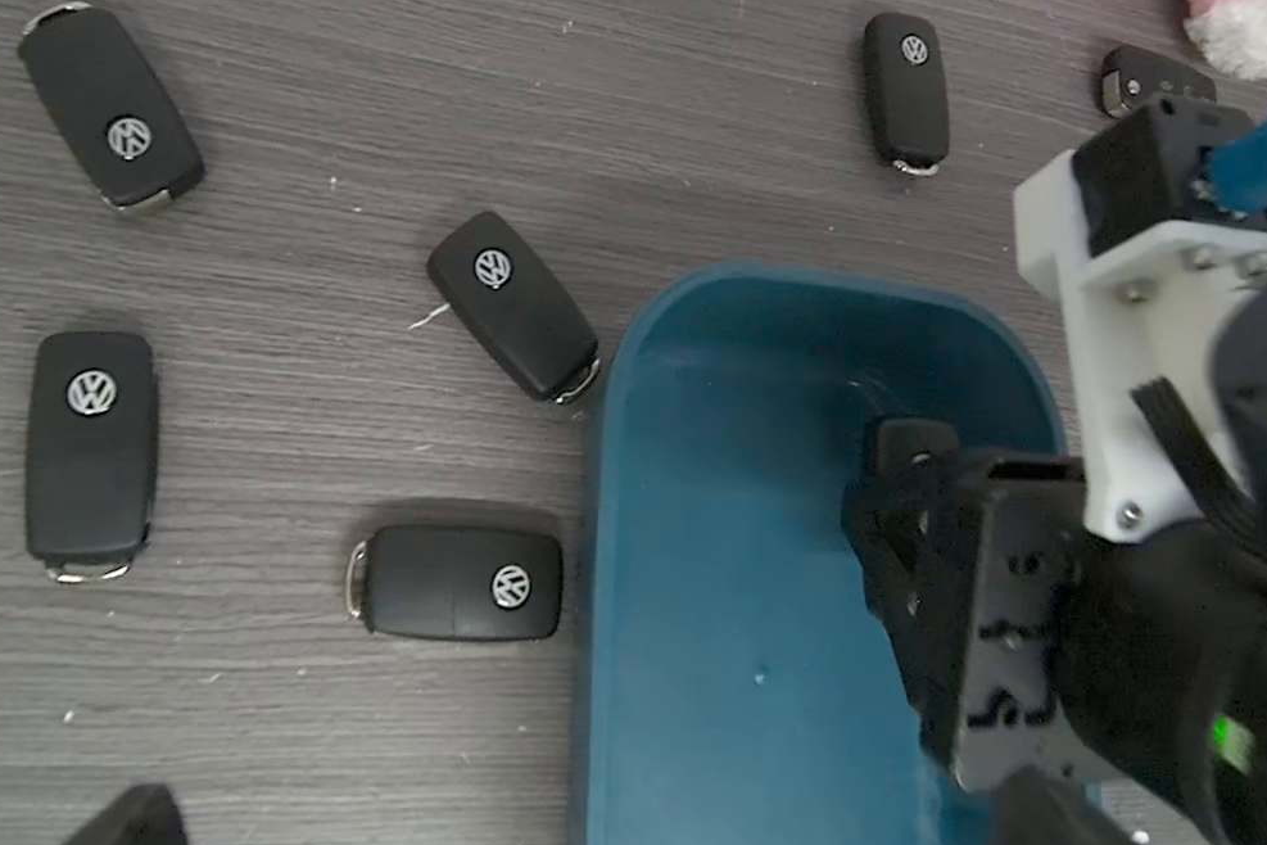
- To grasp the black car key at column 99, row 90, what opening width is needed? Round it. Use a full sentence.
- A gripper closing on the black car key at column 99, row 90 needs an opening of about 3 cm.
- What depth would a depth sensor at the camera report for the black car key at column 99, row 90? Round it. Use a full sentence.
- The black car key at column 99, row 90 sits 28 cm from the camera.
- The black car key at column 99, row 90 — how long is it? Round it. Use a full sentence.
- The span of the black car key at column 99, row 90 along its longest direction is 7 cm.
